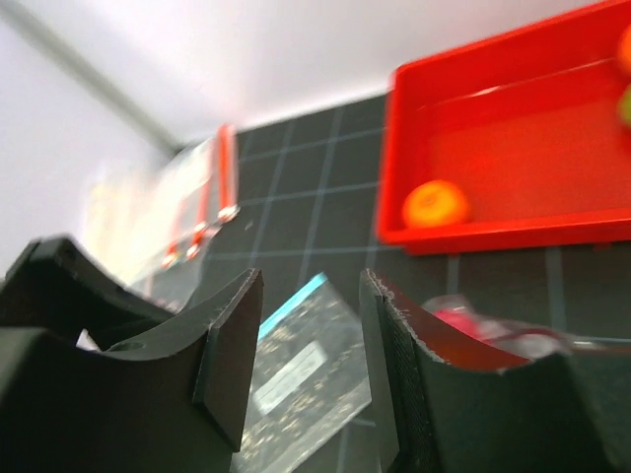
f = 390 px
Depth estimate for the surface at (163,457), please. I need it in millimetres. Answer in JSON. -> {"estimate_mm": 64}
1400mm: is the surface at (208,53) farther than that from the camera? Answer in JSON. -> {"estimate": false}
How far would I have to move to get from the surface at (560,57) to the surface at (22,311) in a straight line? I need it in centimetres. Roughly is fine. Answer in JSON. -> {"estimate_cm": 61}
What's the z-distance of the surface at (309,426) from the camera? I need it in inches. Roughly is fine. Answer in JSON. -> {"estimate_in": 18}
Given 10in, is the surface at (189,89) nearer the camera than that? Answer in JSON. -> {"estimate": false}
